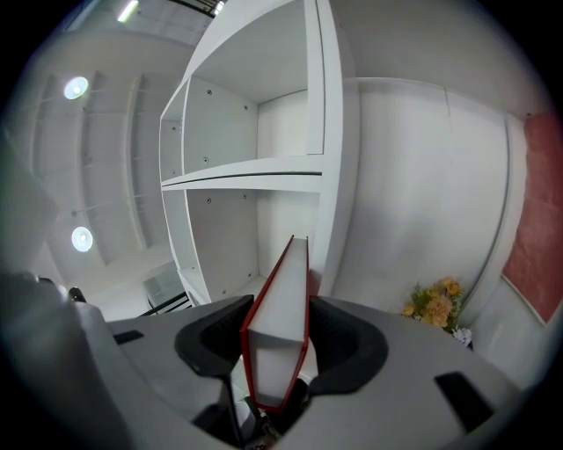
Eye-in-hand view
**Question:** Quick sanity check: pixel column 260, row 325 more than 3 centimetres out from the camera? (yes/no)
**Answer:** Yes

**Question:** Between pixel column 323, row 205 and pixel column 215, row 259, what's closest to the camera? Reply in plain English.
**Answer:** In the depth comparison of pixel column 323, row 205 and pixel column 215, row 259, the closer one is pixel column 323, row 205.

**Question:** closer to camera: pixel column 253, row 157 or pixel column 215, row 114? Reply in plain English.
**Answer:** Between pixel column 253, row 157 and pixel column 215, row 114, the one closer to the camera is pixel column 215, row 114.

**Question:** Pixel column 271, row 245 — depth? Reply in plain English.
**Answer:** The depth at pixel column 271, row 245 is 48.1 centimetres.

